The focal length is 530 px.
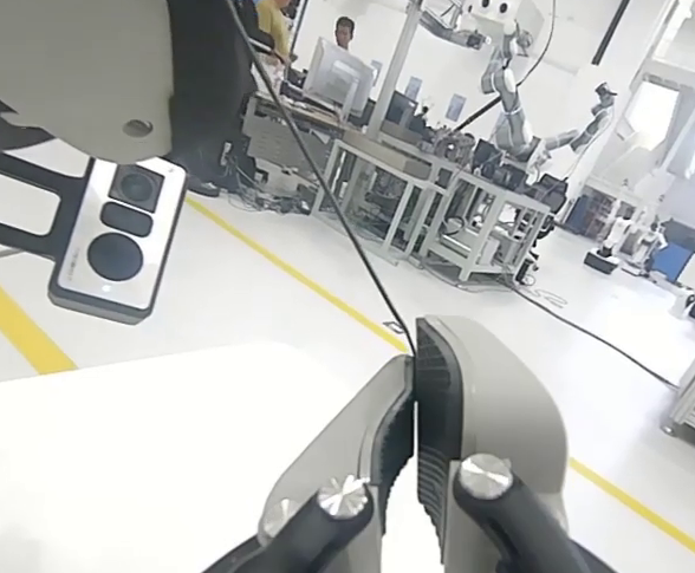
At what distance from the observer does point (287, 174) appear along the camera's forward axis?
4327mm

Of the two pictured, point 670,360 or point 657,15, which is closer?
point 670,360

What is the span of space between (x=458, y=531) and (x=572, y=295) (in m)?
5.31

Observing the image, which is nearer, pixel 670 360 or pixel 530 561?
pixel 530 561

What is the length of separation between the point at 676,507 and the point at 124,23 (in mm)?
2620

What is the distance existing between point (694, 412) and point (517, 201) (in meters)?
2.04

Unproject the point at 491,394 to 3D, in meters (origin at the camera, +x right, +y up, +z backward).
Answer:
(0.028, -0.021, -0.095)

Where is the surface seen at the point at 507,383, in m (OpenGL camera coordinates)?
(0.031, -0.019, -0.097)

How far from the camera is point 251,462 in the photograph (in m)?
0.46

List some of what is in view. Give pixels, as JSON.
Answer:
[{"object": "zip tie", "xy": [331, 204]}]

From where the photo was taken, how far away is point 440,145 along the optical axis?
4.38 metres

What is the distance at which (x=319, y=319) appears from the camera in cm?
263.0

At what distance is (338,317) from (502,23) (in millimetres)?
2897

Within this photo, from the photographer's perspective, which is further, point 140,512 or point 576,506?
point 576,506

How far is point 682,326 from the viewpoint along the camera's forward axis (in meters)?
5.14

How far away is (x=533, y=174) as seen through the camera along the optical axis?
444.0 centimetres

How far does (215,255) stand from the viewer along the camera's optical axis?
2927 mm

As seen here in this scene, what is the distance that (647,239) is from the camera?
5995 mm
